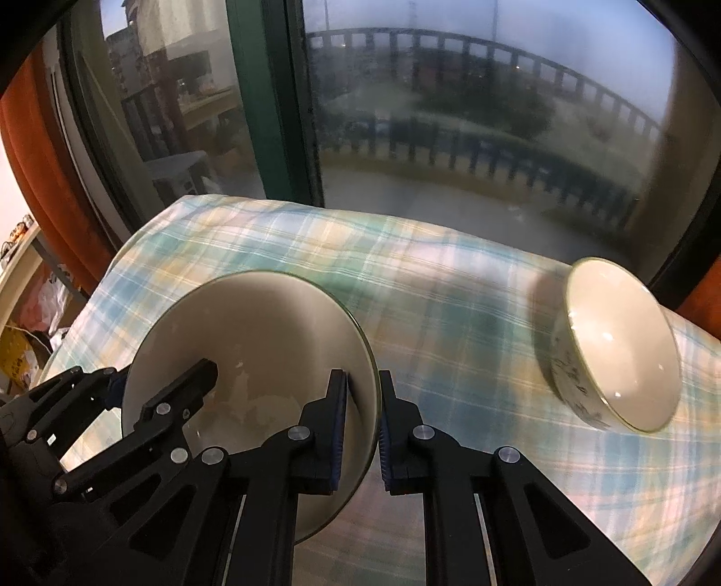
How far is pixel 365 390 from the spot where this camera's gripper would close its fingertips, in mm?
31

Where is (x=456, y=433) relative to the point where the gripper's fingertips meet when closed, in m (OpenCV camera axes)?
(0.059, 0.040, 0.022)

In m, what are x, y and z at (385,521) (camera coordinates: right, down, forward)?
(0.016, 0.120, 0.123)

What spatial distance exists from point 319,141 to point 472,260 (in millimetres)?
345

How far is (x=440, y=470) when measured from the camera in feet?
0.197

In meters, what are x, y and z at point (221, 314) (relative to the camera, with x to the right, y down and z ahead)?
(-0.071, 0.003, 0.133)

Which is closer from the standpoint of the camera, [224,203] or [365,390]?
[365,390]

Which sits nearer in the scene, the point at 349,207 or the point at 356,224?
the point at 356,224

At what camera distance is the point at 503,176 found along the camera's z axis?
1.139 ft

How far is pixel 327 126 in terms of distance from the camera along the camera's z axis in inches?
15.02

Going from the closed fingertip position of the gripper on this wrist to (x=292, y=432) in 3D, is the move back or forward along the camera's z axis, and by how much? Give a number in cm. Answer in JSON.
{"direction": "back", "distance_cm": 5.5}

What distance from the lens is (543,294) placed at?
0.203 m

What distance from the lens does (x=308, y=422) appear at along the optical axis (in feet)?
0.273

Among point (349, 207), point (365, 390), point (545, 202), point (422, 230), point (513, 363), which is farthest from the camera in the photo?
point (349, 207)

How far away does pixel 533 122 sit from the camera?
0.258 metres

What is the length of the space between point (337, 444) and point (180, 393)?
0.265 ft

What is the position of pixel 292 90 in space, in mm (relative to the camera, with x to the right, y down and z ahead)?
(-98, -323, 308)

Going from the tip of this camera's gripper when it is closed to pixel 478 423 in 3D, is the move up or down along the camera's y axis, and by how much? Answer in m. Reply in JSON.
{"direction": "down", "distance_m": 0.036}

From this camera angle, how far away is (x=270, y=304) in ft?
0.431

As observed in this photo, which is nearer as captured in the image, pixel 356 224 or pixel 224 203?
pixel 356 224

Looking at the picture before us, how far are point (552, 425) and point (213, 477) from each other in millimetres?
198

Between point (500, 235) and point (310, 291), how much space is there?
1.411 ft

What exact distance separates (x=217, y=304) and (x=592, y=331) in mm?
265

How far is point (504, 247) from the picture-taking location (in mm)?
229

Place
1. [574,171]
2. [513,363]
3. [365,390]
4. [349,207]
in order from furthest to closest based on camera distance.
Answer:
[349,207] → [574,171] → [513,363] → [365,390]

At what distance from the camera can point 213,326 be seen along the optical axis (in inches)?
5.24

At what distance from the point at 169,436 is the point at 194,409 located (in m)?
0.025
